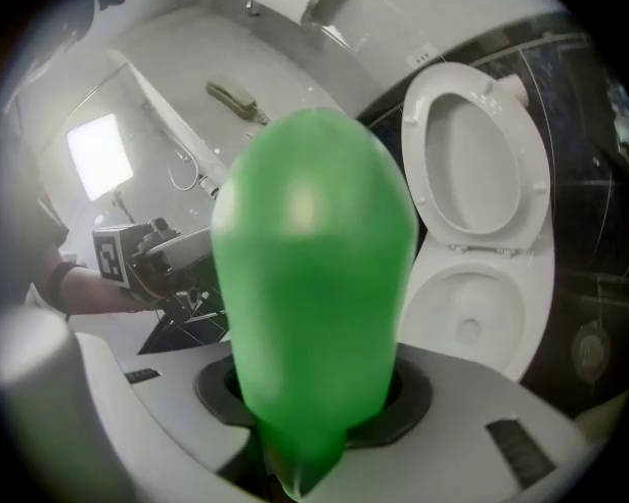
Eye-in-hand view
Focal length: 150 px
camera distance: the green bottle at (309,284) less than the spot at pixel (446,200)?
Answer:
Yes.
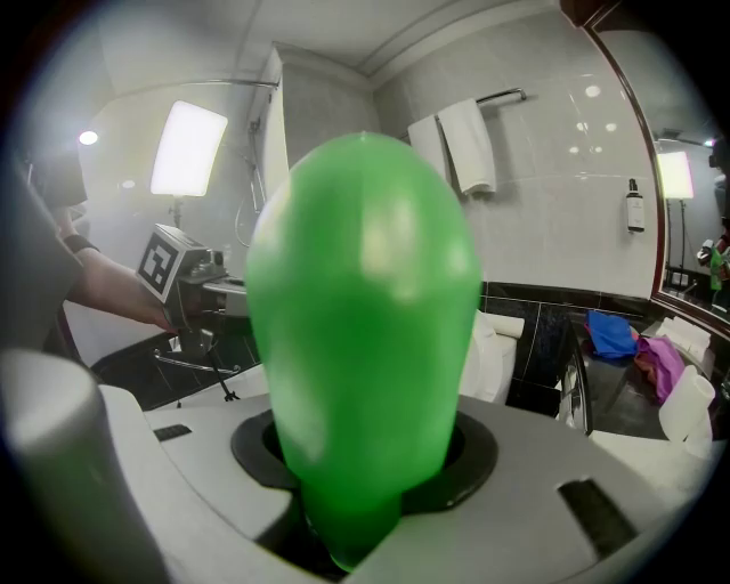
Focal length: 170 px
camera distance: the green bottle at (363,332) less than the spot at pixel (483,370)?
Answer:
Yes.
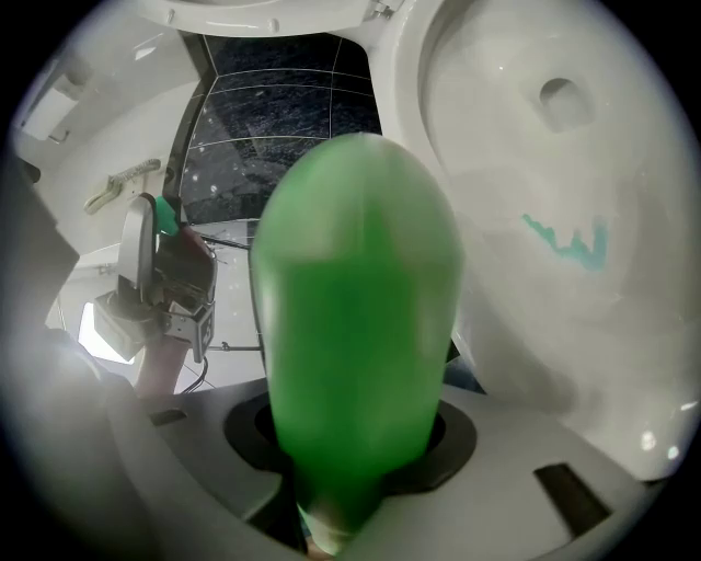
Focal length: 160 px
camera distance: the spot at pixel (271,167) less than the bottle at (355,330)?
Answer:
No.
